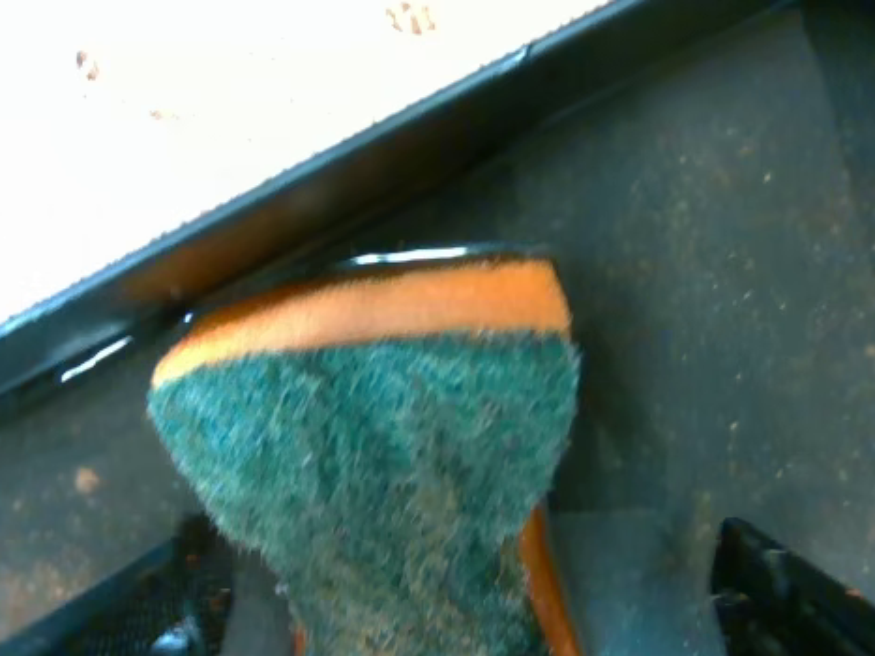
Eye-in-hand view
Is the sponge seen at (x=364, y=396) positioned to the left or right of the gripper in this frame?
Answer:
left
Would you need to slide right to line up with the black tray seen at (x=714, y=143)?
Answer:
Yes.
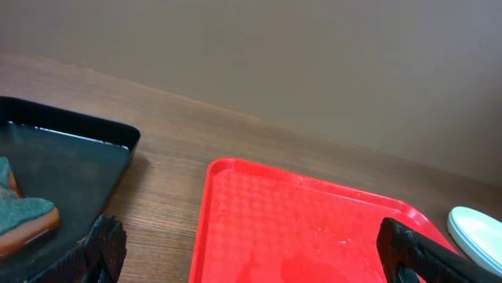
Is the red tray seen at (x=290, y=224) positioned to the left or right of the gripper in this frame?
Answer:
right
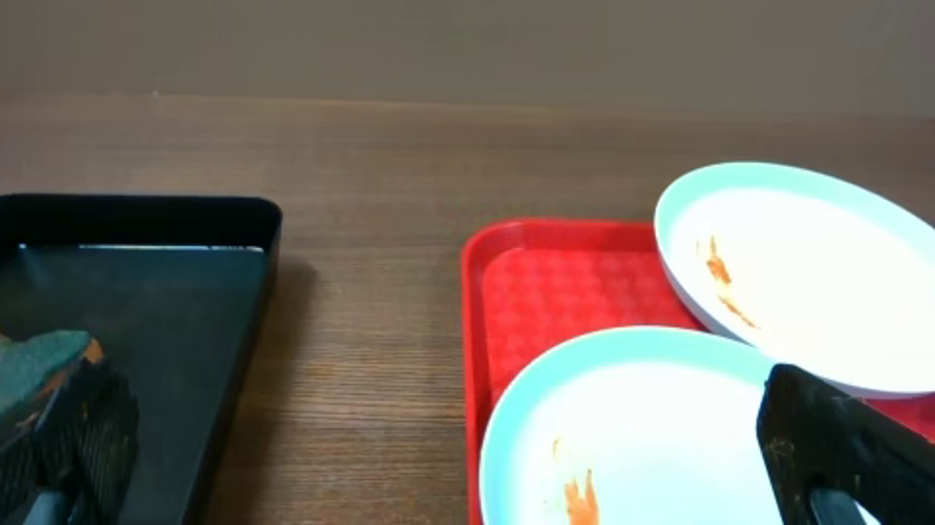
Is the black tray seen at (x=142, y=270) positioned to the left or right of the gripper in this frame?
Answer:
left
